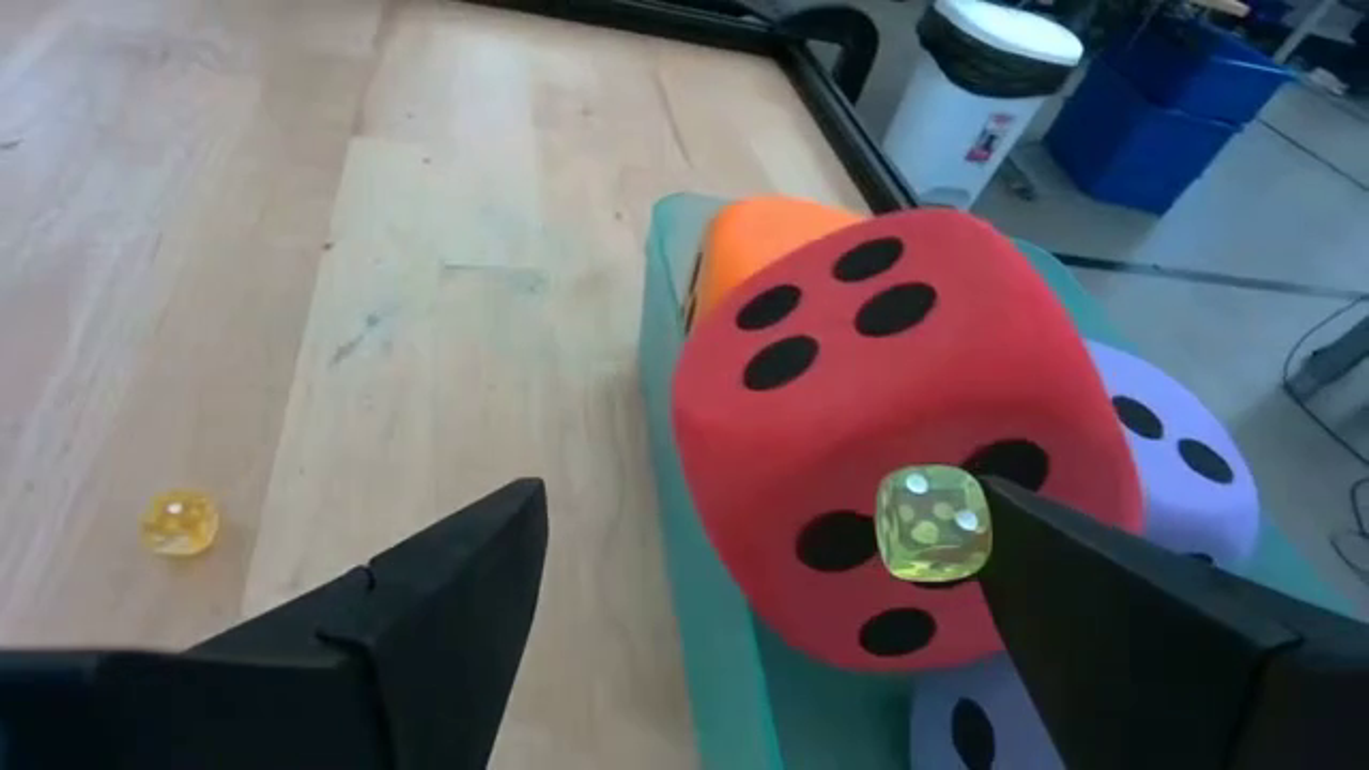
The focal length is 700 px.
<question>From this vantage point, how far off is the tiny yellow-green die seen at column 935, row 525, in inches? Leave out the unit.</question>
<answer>3.9</answer>
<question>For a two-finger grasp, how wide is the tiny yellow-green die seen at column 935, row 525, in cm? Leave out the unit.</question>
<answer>1.6</answer>
